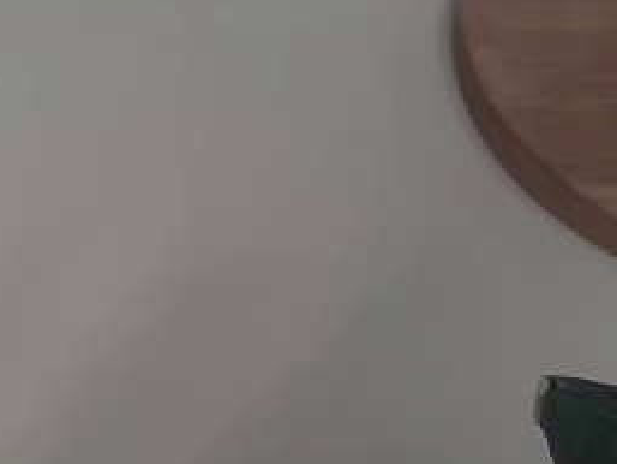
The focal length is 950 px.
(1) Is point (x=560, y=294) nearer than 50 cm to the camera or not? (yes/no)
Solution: Yes.
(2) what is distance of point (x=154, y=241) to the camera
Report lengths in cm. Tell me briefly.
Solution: Estimated at 20.7 cm.
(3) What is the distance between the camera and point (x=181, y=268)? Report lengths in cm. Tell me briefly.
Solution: 20.3 cm.
